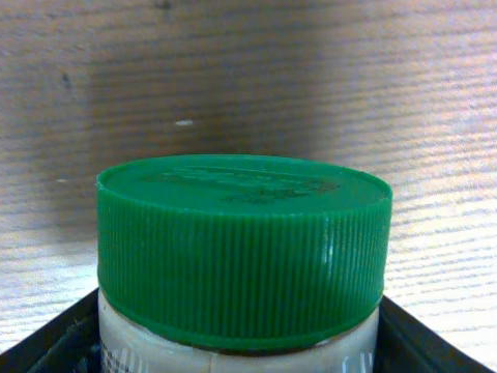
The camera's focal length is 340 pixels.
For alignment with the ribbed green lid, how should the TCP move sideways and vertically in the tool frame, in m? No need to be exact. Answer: right: 0.00; up: 0.04
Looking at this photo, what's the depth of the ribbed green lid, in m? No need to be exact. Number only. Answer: 0.06
